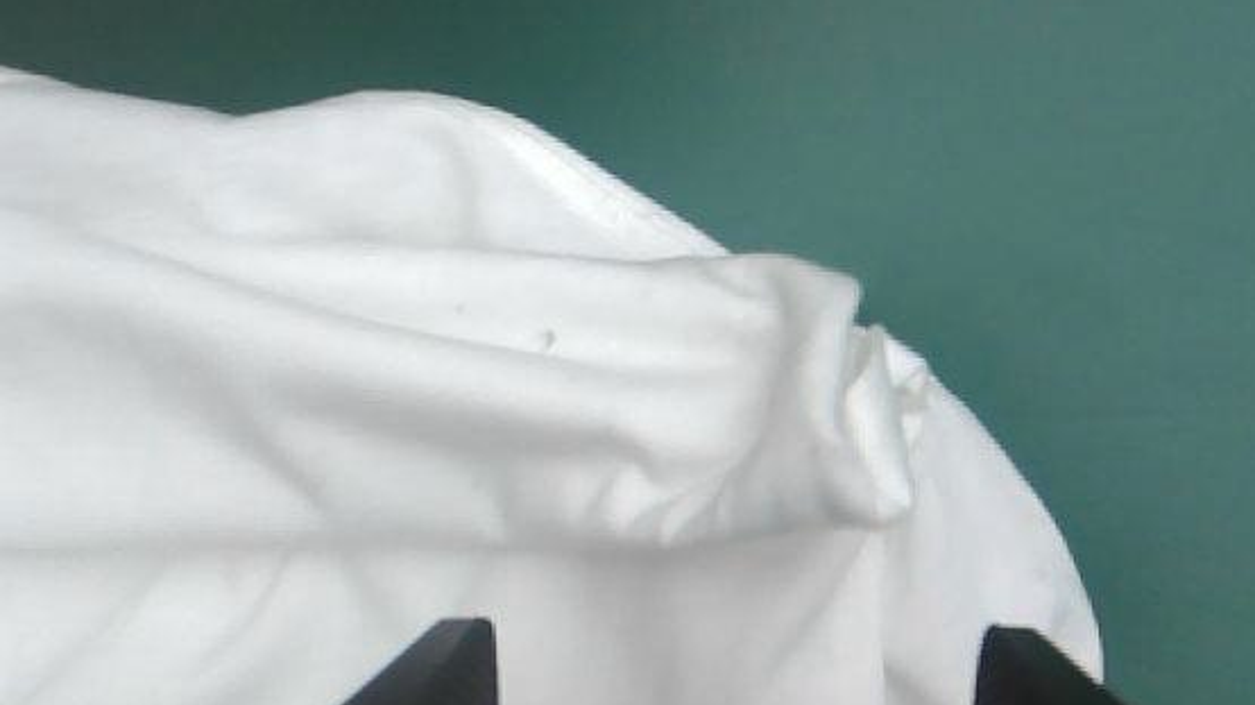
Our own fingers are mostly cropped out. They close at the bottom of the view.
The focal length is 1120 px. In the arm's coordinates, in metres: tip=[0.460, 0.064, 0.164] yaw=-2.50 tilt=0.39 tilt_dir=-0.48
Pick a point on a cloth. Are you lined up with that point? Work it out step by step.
Cloth: pixel (456, 438)
Where the gripper would land: (798, 593)
Error right in the image ≈ -0.056 m
Error up in the image ≈ 0.025 m
Image right, in the arm's axes = (cos(yaw), sin(yaw)) = (cos(-2.50), sin(-2.50)) = (-0.801, -0.598)
Image up, in the arm's axes = (-sin(yaw), cos(yaw)) = (0.598, -0.801)
Move = error right × image right + error up × image up = -0.056 × (-0.801, -0.598) + 0.025 × (0.598, -0.801) = (0.060, 0.013) m
New position = tip + move = (0.460, 0.064) + (0.060, 0.013) = (0.520, 0.077) m
Length of the move = √(0.060² + 0.013²) = 0.061 m
Lined up (within 0.02 m)? 0.061 ≥ 0.02, so no
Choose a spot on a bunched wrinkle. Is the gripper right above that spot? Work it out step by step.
Bunched wrinkle: pixel (827, 402)
Where the gripper would land: (798, 593)
Error right in the image ≈ 0.007 m
Error up in the image ≈ 0.034 m
Image right, in the arm's axes = (cos(yaw), sin(yaw)) = (cos(-2.50), sin(-2.50)) = (-0.801, -0.598)
Image up, in the arm's axes = (-sin(yaw), cos(yaw)) = (0.598, -0.801)
Move = error right × image right + error up × image up = 0.007 × (-0.801, -0.598) + 0.034 × (0.598, -0.801) = (0.015, -0.031) m
New position = tip + move = (0.460, 0.064) + (0.015, -0.031) = (0.475, 0.033) m
Length of the move = √(0.015² + (-0.031)²) = 0.034 m
Lined up (within 0.02 m)? 0.034 ≥ 0.02, so no
